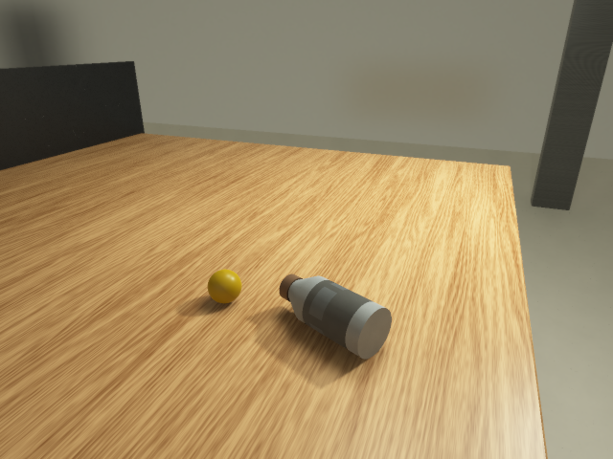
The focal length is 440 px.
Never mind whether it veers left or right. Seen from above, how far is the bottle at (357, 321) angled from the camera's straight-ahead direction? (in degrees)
44
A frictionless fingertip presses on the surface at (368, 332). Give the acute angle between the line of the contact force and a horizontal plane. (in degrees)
0
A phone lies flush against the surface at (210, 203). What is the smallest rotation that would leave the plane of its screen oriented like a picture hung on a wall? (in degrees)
90
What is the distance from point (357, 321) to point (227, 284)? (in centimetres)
16.6
